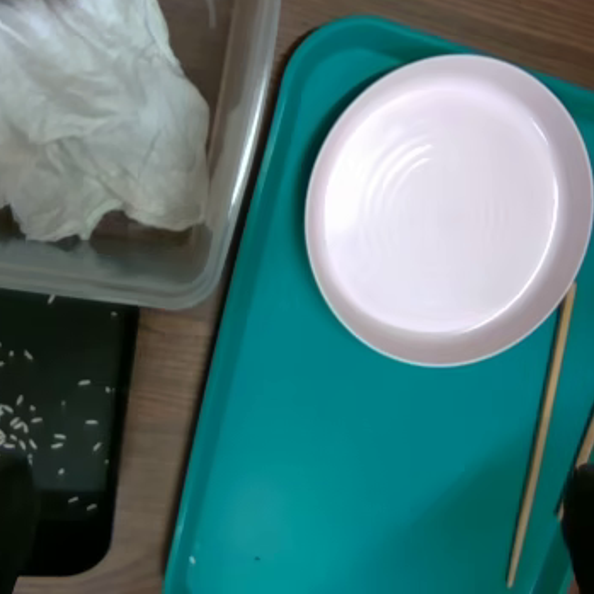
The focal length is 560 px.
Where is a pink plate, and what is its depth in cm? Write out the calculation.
Position in the image: (450, 201)
Edge pixels: (450, 57), (450, 365)
Apparent size = 365 - 57 = 308 px
Actual size ≈ 18.6 cm
Distance = focal length × actual size / apparent size = 560 × 18.6 / 308 = 33.8 cm
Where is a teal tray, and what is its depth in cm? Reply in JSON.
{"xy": [359, 467], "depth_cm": 38.0}
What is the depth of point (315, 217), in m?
0.32
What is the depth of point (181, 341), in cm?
34.0
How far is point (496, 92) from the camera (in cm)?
32.4
